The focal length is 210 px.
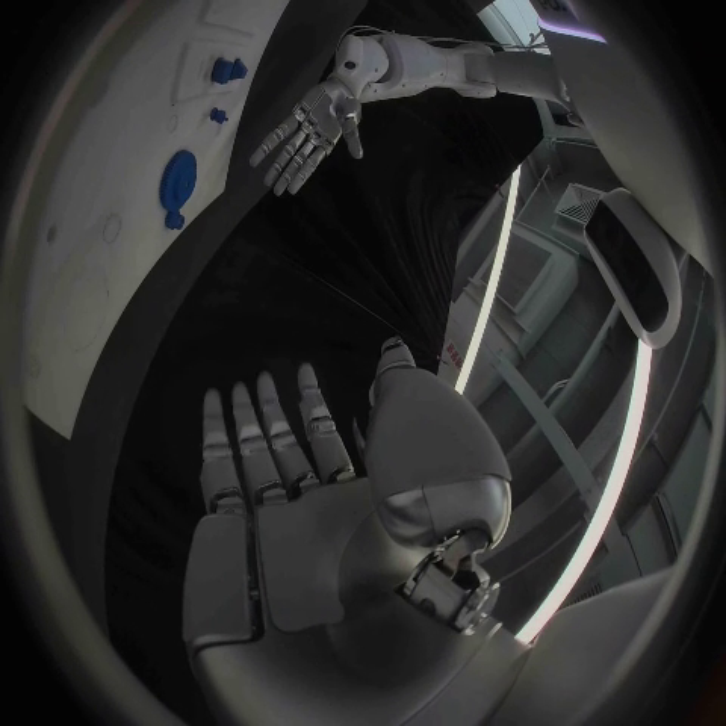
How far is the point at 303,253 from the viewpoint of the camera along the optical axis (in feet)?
2.437

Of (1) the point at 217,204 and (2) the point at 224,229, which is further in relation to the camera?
(2) the point at 224,229

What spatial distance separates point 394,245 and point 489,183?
886mm

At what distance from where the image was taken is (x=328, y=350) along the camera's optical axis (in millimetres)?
839

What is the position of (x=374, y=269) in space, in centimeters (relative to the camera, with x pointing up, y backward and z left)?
(35.2, -93.4, -8.0)

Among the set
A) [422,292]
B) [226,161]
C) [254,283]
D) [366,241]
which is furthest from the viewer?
[422,292]

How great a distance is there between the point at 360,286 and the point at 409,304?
0.305m

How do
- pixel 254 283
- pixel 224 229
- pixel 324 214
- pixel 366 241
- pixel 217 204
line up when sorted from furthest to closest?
1. pixel 366 241
2. pixel 324 214
3. pixel 254 283
4. pixel 224 229
5. pixel 217 204

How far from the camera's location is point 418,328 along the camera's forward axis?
111.1 centimetres

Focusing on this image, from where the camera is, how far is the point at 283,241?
0.685m

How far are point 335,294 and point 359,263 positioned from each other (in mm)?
174

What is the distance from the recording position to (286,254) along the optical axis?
70.5cm

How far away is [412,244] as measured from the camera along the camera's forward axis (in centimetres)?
102.6

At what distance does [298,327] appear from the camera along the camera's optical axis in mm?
765

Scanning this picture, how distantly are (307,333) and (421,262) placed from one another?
0.731 m

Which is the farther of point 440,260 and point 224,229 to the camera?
point 440,260

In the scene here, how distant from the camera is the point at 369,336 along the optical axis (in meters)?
0.951

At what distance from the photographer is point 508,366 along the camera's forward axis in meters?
1.723

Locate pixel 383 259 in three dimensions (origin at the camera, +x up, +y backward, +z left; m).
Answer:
(0.407, -0.957, -0.127)

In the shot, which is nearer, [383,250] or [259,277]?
[259,277]

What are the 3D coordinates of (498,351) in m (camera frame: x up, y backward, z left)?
(0.089, -1.897, -1.520)

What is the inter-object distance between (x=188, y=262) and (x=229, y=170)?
0.493 ft

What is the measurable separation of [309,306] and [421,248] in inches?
28.54
